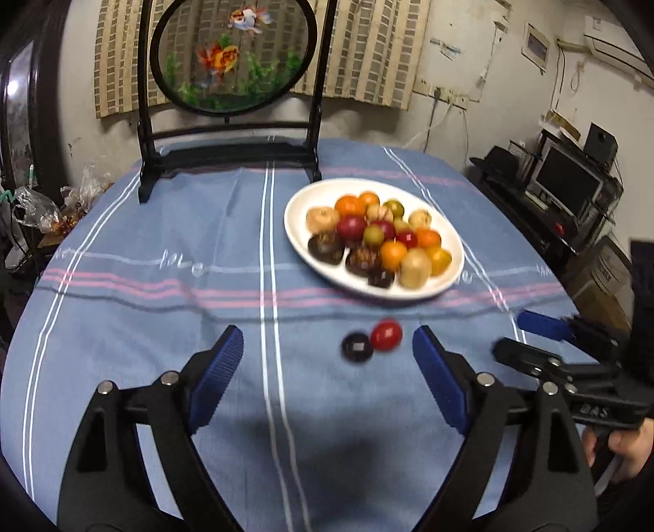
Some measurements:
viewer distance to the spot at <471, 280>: 0.319 m
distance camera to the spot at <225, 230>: 0.322 m
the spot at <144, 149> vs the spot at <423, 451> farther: the spot at <144, 149>
